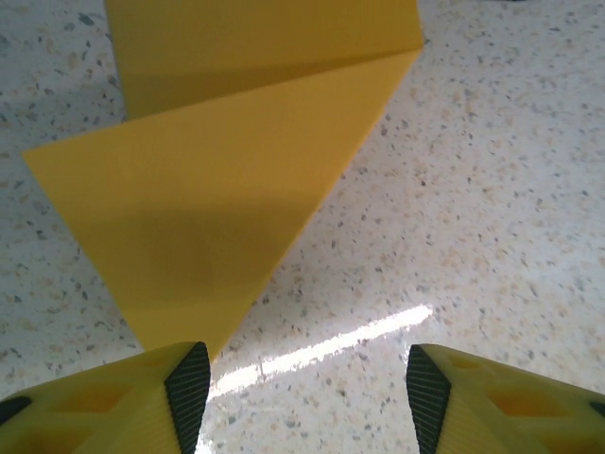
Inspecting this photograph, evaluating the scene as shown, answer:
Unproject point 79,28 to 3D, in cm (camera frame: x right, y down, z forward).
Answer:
(-7.7, -6.8, 12.5)

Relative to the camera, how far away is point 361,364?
15.1 centimetres

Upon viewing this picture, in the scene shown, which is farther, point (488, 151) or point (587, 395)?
point (488, 151)

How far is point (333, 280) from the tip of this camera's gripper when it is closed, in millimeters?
57

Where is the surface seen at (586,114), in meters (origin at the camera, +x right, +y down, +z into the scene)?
(0.134, -0.052, 0.171)

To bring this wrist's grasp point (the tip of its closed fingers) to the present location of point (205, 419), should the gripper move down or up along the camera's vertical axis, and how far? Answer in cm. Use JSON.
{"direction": "down", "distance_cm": 3.9}

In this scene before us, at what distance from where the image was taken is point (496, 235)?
0.534 feet

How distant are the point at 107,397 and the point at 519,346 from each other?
0.169 m

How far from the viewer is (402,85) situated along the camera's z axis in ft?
0.496

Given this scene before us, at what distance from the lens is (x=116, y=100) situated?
12.9cm

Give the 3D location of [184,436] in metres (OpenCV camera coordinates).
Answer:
(-0.027, 0.047, 0.082)

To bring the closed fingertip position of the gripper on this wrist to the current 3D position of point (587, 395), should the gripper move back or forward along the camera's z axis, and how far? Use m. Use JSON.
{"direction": "back", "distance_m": 0.029}

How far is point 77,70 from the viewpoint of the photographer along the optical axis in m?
0.126

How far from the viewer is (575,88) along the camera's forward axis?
6.66 inches

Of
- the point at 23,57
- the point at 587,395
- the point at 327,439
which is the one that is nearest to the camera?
the point at 587,395

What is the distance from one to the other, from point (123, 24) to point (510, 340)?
0.203 metres

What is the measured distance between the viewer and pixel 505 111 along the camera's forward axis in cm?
16.2

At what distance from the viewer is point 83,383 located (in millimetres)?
70

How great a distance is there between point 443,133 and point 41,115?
5.99 inches

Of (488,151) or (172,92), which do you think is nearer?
(172,92)

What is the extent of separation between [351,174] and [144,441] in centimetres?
11.3

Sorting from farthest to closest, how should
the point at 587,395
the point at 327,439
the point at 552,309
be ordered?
1. the point at 552,309
2. the point at 327,439
3. the point at 587,395

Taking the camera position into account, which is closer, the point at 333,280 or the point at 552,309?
the point at 333,280

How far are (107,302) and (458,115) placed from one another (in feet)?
0.518

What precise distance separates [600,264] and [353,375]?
13.3 cm

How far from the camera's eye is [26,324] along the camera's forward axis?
0.125 metres

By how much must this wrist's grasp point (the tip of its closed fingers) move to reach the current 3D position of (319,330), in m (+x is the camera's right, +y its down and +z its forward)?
(0.005, 0.007, 0.054)
